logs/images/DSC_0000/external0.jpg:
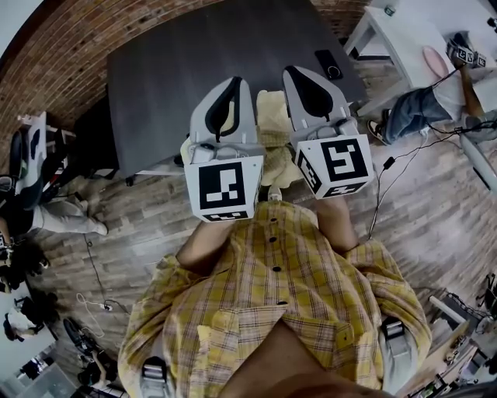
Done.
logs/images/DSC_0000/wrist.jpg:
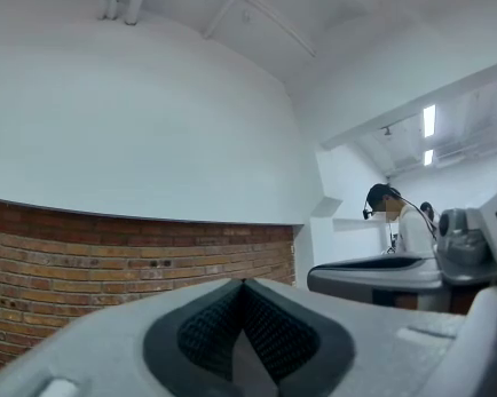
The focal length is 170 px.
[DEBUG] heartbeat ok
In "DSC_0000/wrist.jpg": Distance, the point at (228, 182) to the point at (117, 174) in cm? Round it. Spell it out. sixty centimetres
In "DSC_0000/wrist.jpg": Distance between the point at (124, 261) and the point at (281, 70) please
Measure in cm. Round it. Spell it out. two hundred nineteen centimetres
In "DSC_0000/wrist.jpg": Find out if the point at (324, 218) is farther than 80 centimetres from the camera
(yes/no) yes
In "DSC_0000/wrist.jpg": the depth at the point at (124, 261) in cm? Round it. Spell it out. seventy centimetres
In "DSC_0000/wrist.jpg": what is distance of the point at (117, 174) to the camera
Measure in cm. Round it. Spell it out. sixty-six centimetres
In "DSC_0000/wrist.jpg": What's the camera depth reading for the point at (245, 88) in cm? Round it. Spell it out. one hundred thirty-four centimetres
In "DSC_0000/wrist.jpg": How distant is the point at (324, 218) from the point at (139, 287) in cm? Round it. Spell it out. one hundred fifty-one centimetres
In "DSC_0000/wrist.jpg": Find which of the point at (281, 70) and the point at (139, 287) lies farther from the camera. the point at (281, 70)
